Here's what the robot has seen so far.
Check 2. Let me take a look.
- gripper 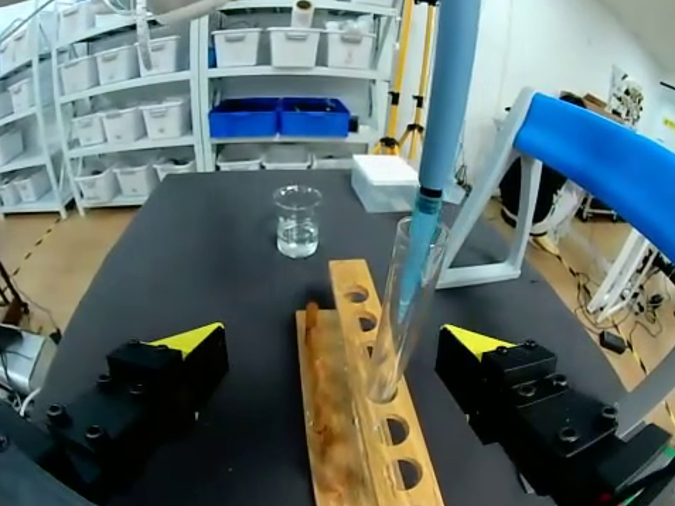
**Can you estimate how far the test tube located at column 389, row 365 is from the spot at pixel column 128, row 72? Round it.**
2.1 m

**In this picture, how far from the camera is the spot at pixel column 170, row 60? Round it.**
1.3 m

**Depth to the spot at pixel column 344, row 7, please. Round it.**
1.3 m

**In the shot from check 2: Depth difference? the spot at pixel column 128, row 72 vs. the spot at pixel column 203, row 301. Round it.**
1.0 m

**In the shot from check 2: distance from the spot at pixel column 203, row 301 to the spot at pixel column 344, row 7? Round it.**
1.7 m

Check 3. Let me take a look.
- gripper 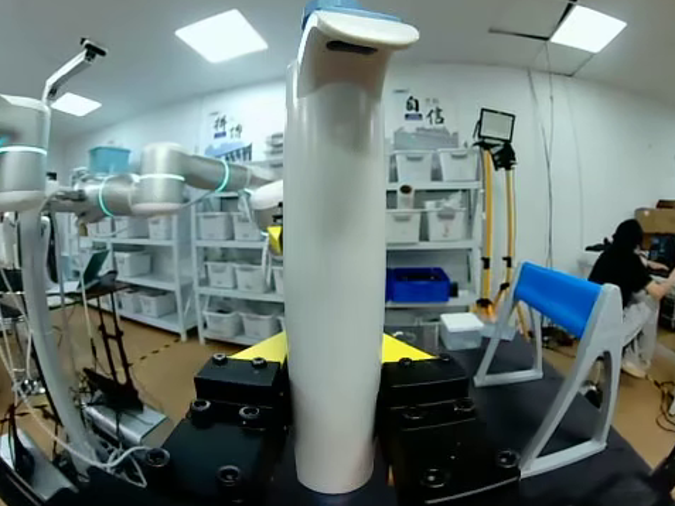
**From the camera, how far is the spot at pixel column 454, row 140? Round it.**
2.4 m

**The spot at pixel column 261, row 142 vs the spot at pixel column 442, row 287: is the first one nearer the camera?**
no

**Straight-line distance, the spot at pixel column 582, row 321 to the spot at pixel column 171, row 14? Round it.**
2.6 m

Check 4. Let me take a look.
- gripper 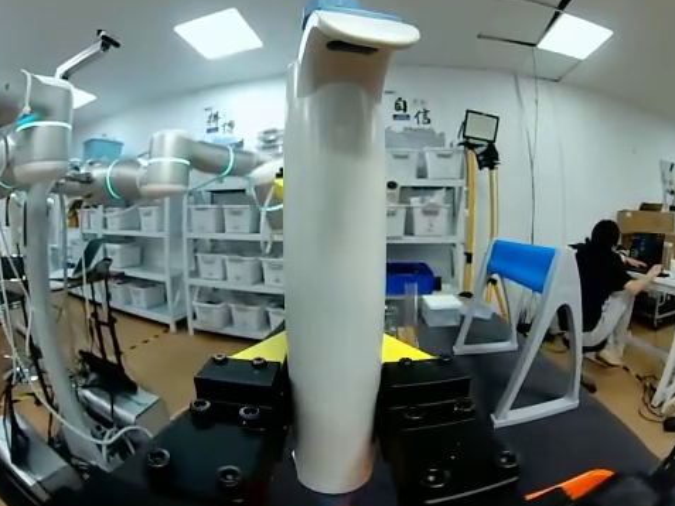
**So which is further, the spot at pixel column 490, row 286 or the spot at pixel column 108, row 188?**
the spot at pixel column 490, row 286

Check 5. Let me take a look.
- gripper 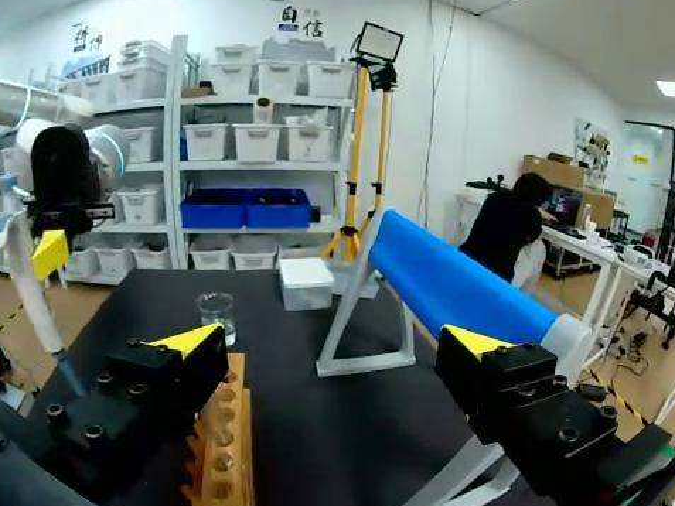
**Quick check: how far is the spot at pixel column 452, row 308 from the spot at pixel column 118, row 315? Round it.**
0.6 m

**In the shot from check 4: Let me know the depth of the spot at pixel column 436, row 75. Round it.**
2.4 m

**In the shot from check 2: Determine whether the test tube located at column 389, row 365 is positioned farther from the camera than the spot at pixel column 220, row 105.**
no

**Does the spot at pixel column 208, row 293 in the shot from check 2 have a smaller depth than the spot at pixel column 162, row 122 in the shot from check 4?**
yes

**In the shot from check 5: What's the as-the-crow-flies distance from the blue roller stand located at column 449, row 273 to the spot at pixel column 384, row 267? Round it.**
0.1 m

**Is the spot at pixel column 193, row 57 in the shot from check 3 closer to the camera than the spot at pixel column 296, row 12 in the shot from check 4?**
no

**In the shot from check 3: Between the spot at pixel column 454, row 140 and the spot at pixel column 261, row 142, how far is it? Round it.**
1.9 m

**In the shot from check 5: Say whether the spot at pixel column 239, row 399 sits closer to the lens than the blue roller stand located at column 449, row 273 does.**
no

